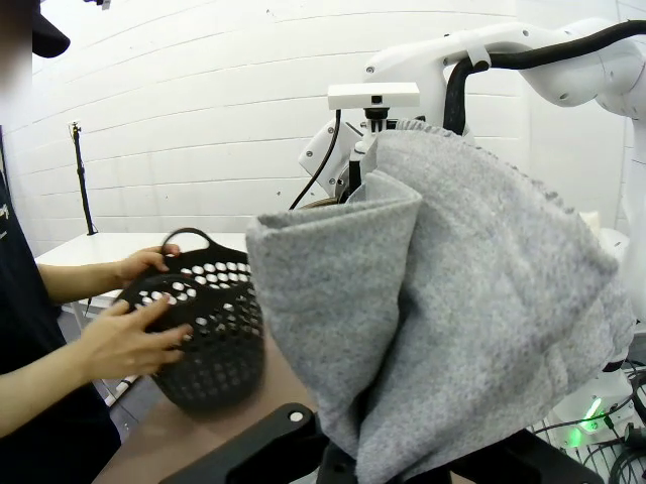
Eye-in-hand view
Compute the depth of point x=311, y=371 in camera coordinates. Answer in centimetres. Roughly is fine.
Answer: 8 centimetres
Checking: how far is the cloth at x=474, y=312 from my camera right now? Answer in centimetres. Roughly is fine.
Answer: 7 centimetres
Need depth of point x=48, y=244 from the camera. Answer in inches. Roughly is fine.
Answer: 91 inches
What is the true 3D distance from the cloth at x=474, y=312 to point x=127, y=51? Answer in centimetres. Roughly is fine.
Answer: 230 centimetres
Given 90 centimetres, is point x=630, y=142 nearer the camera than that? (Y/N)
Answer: N
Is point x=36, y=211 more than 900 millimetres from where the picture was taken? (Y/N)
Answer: Y
